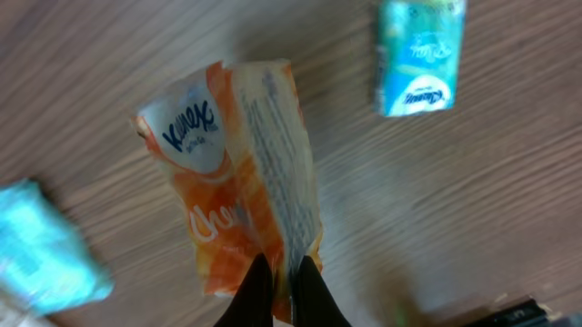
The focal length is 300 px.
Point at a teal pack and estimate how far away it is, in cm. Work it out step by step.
Position in the image: (421, 24)
Edges: (379, 56), (460, 59)
Apparent size = √((460 − 379)² + (59 − 56)²) = 81 px
Real size ≈ 5.2 cm
Depth = focal length × real size / apparent size = 300 × 5.2 / 81 = 19.3 cm
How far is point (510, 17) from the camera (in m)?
0.211
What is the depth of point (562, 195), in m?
0.282
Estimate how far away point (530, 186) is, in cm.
27.5
